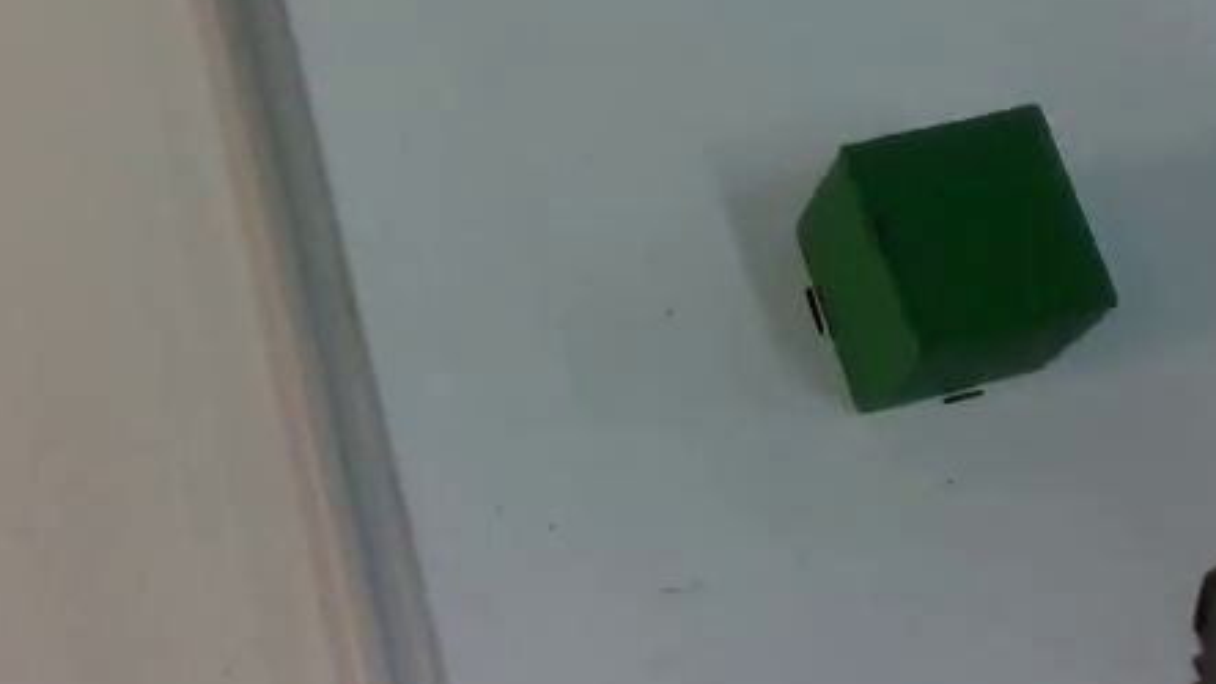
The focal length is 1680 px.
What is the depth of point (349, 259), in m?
0.401
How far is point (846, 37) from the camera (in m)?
0.449
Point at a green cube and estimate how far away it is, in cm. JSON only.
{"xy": [962, 256], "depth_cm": 36.3}
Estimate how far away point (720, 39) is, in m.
0.442
